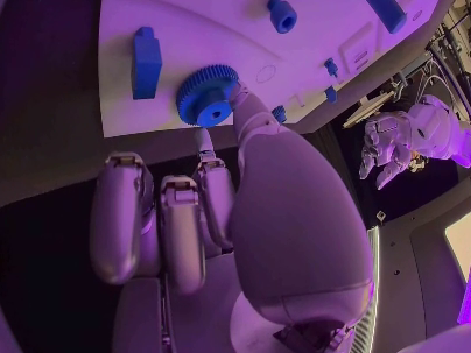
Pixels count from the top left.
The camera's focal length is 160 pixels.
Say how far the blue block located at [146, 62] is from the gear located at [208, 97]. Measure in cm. 6.3
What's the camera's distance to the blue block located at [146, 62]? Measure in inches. 2.2
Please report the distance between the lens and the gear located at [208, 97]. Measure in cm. 11.8
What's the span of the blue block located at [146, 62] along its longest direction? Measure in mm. 31
